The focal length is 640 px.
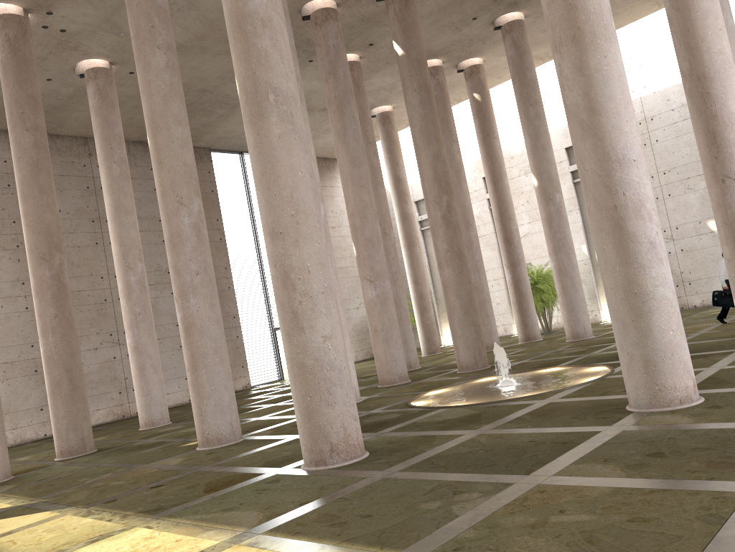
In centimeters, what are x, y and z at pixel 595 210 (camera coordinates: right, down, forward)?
(282, -80, 787)

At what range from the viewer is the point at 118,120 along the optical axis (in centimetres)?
1831

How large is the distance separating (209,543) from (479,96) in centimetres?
2055

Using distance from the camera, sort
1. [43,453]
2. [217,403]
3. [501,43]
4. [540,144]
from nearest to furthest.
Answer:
[217,403] < [43,453] < [540,144] < [501,43]

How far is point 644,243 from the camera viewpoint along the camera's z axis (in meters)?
7.58

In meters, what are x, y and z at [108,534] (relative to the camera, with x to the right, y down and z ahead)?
(-2.69, 2.67, 6.60)

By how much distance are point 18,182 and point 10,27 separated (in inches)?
144

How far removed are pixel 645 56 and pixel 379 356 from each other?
53.7 ft

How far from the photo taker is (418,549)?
449 centimetres

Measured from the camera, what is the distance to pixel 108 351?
901 inches

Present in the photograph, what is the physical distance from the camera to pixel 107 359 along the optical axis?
2277cm

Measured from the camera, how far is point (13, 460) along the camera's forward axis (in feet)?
51.8

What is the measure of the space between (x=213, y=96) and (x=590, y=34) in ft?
55.6

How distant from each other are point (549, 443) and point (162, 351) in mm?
20037

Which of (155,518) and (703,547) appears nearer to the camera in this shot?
(703,547)

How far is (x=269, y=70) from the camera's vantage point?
8212mm

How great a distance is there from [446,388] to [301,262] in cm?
671

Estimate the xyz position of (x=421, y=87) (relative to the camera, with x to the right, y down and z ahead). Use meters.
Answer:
(1.43, -4.96, 16.77)

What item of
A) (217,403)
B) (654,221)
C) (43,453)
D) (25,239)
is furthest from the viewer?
(43,453)

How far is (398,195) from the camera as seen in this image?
26384 millimetres

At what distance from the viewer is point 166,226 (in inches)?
462

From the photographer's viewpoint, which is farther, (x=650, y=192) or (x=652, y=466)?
(x=650, y=192)

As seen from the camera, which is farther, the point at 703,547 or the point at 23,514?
the point at 23,514
